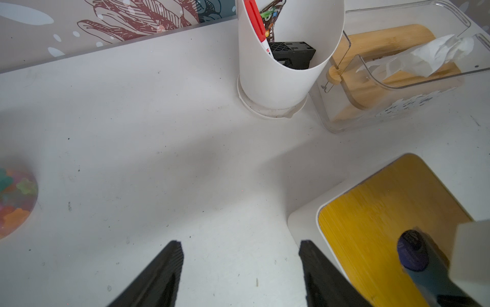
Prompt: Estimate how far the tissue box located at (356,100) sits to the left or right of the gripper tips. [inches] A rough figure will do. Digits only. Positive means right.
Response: 6

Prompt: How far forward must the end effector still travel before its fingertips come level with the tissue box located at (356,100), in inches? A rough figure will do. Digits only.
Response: 6

